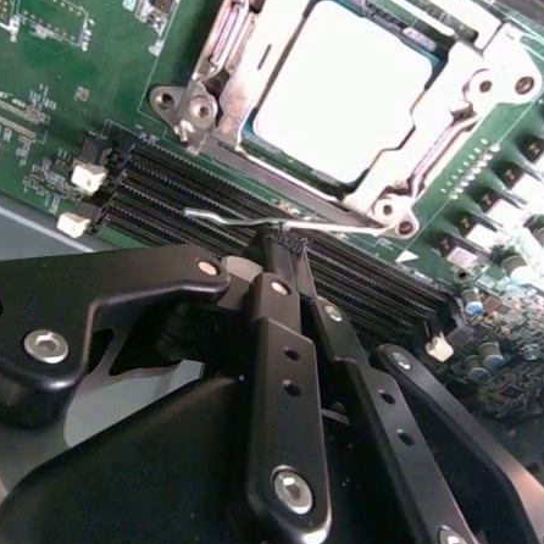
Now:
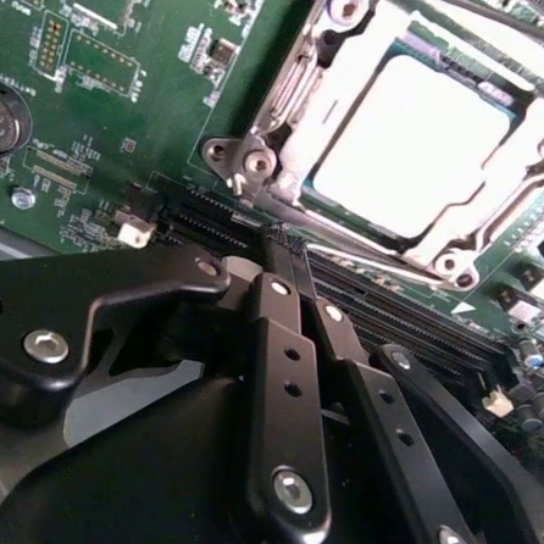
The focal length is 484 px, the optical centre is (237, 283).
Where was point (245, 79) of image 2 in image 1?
[186, 28]
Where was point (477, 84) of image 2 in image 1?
[401, 30]
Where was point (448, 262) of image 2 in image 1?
[386, 208]
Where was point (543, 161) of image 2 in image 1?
[469, 106]
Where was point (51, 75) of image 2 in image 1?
[6, 24]
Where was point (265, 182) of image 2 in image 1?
[209, 128]
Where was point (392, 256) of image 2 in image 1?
[333, 203]
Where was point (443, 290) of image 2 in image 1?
[386, 238]
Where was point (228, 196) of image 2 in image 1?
[177, 144]
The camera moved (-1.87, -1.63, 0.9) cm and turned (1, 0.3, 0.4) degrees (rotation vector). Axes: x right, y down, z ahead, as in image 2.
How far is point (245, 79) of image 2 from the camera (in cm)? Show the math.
In image 1: (186, 28)
Lens distortion: small
With the camera's turn undone = (186, 28) rotated by (-1, -0.3, -0.4) degrees = (182, 39)
Shift in x = 182 - 245 = -63 px
Pixels from centre = 182 - 237 = -55 px
Depth = (focal length × move right - pixels from centre × move ahead) / shift = (484 × (-1.87) - (-55) × 0.9) / (-63) = (-905.08 - (-49.5)) / (-63) = -855.58 / (-63) = 13.6 cm
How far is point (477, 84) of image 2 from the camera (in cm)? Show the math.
In image 1: (401, 30)
Lens distortion: small
With the camera's turn undone = (401, 30) rotated by (-1, -0.3, -0.4) degrees = (395, 40)
Shift in x = 395 - 477 = -82 px
Pixels from centre = 395 - 237 = 158 px
Depth = (focal length × move right - pixels from centre × move ahead) / shift = (484 × (-1.87) - 158 × 0.9) / (-82) = (-905.08 - 142.2) / (-82) = -1047.28 / (-82) = 12.8 cm
